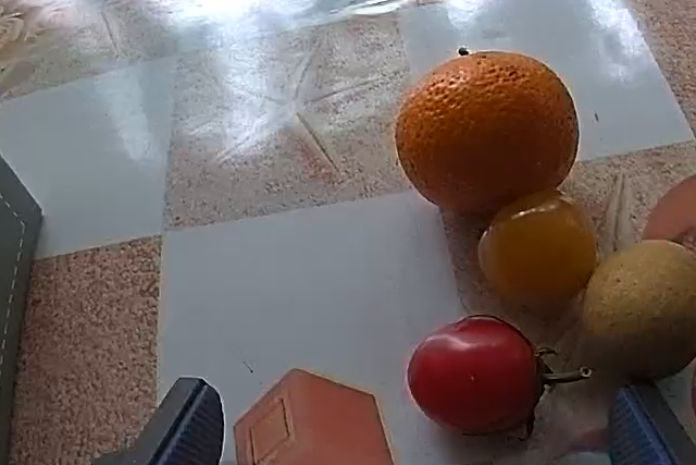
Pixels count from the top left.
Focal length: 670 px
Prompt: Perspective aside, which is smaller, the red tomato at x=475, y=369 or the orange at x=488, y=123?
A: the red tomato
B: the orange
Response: A

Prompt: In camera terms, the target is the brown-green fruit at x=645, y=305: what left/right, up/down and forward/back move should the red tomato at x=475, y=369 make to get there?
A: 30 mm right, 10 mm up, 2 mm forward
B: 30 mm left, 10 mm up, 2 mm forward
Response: A

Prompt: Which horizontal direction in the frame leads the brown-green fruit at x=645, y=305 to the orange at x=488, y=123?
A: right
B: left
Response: B

